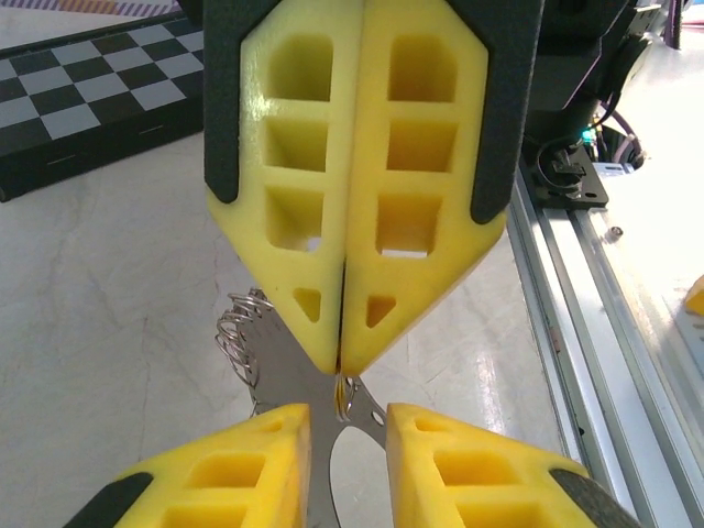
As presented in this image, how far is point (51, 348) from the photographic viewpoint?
0.940 feet

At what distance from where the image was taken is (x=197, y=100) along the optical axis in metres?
0.411

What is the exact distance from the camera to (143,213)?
0.366 metres

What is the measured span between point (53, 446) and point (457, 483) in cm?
26.7

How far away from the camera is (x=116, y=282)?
32.1cm

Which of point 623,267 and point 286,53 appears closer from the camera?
point 286,53

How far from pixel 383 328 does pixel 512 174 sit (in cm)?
3.2

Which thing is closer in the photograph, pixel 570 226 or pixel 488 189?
pixel 488 189

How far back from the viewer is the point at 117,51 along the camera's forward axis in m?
0.453

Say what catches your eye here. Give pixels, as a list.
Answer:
- keyring (288, 385)

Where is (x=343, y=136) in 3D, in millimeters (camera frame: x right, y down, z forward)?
(0, -20, 68)

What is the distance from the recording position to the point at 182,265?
13.16 inches

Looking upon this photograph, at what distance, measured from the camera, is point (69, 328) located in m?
0.296

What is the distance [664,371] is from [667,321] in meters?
0.045

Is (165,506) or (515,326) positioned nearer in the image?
(165,506)

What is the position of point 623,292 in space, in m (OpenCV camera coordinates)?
(0.220, 0.021, 0.339)

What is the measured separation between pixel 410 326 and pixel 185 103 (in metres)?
0.404

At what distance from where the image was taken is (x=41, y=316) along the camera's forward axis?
0.301m
